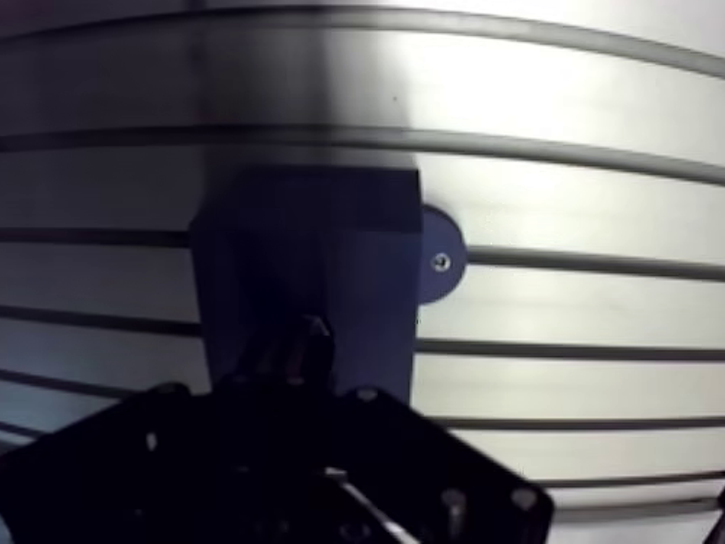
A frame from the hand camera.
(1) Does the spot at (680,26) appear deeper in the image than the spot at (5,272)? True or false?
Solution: false
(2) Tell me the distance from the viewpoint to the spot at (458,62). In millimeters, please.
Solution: 206 mm
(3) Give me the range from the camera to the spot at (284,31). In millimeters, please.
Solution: 205 mm
